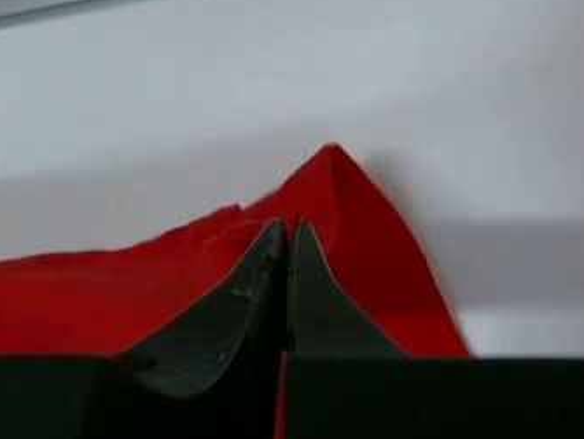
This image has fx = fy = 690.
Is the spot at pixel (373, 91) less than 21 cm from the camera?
No.
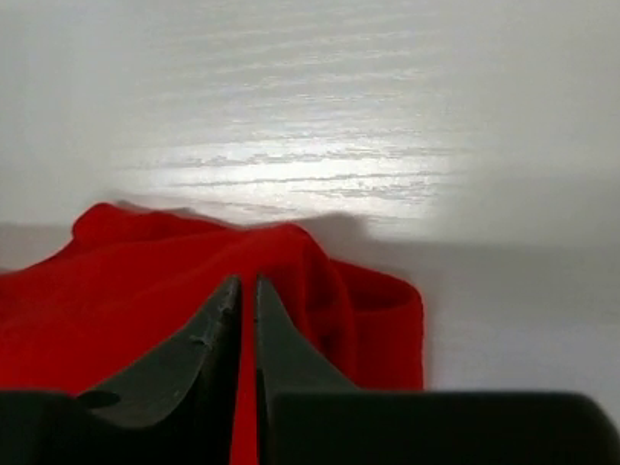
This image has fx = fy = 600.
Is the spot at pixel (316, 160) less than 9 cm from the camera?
No.
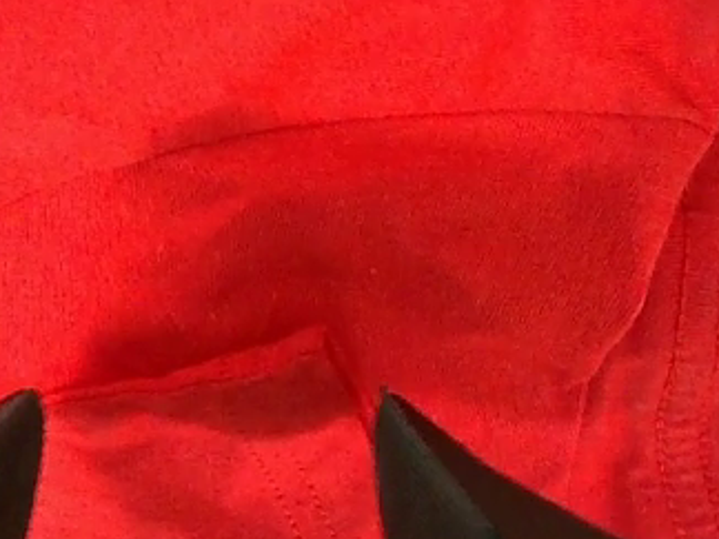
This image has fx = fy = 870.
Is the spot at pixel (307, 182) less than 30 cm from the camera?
Yes.
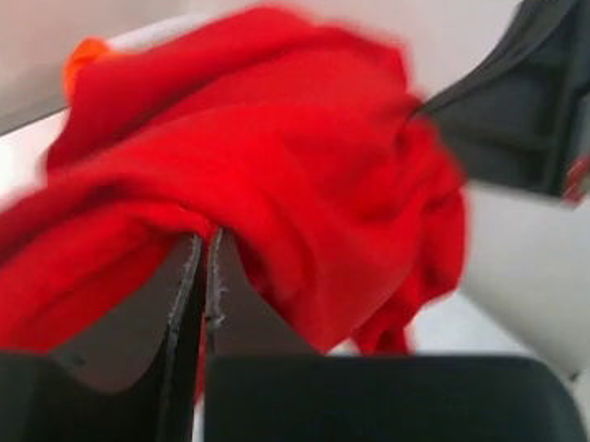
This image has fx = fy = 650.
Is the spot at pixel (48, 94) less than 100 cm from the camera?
Yes.
